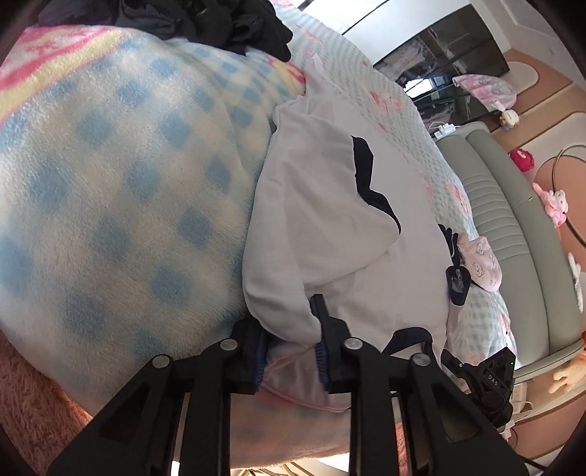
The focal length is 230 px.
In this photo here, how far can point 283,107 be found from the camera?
0.514 ft

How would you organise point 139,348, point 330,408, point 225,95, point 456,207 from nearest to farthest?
point 139,348
point 330,408
point 225,95
point 456,207

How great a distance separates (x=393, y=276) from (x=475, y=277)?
0.440 m

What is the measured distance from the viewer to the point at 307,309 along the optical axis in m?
0.086

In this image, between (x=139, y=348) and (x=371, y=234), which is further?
(x=371, y=234)

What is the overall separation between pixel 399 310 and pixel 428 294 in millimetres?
80

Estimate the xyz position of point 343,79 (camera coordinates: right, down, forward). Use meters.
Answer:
(0.145, -0.445, 0.512)

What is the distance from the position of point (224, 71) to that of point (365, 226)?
6.34 inches

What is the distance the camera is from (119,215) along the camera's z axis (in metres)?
0.062

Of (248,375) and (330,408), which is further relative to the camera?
(330,408)

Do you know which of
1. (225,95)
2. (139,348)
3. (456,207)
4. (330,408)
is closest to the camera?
(139,348)

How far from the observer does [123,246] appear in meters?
0.063

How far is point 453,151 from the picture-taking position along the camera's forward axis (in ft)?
3.731

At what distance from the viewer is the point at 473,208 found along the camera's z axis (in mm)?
876

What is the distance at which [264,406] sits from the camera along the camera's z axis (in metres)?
0.085

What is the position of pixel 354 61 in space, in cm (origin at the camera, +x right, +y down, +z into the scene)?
(26.3, -73.6, 70.7)

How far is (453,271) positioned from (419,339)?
0.175 meters

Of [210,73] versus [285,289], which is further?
[210,73]

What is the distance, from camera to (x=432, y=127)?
1.311 meters

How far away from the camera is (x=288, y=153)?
13.0cm

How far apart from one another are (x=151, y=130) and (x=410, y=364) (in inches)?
5.35

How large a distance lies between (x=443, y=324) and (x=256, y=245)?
0.849 feet

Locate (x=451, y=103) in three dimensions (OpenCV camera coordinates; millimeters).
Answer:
(1630, -1383, 1574)
